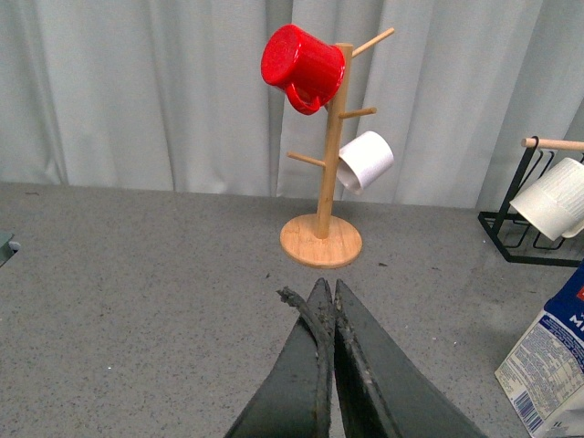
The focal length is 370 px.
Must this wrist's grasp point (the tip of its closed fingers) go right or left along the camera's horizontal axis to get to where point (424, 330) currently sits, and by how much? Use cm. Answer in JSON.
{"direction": "right", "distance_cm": 15.3}

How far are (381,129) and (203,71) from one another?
30.2 centimetres

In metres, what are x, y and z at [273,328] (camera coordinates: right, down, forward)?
(-0.021, 0.125, 0.434)

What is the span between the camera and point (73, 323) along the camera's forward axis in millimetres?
420

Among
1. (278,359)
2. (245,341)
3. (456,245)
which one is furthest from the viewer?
(456,245)

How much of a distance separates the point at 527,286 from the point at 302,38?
46.1 cm

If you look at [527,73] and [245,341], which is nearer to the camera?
[245,341]

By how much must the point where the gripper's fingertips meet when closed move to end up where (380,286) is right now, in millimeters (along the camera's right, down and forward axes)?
(113, 68, 403)

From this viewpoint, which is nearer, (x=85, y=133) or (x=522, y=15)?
(x=522, y=15)

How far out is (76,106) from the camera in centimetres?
60.0

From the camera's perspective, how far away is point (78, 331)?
0.412 m

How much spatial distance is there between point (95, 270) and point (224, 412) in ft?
0.918

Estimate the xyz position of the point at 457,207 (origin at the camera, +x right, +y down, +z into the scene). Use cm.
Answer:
(32.2, -3.2, 70.3)

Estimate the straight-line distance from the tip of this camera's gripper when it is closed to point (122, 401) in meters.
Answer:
0.337

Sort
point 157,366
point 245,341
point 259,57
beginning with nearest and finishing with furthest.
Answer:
point 157,366 < point 245,341 < point 259,57

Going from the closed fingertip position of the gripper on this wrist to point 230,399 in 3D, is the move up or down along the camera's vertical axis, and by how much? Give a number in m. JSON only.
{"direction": "down", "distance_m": 0.155}

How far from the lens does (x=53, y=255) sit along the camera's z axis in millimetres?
516

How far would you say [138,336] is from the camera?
41.2 cm

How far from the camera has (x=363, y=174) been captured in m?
0.495

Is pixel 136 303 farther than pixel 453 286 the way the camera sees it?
No

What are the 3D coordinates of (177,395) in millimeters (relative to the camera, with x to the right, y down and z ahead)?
(-112, 169, 357)

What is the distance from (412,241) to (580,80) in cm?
36.0

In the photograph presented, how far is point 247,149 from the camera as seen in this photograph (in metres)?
0.641

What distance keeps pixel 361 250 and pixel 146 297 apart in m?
0.319

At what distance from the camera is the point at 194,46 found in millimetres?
553

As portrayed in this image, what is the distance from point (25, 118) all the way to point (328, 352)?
0.748 m

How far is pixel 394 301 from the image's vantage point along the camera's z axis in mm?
483
